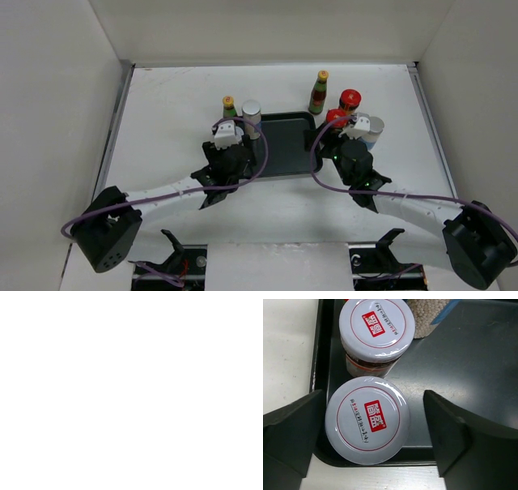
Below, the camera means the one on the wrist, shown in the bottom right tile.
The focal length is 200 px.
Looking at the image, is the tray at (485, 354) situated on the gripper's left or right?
Right
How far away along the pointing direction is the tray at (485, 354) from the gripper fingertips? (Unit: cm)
11.0 cm
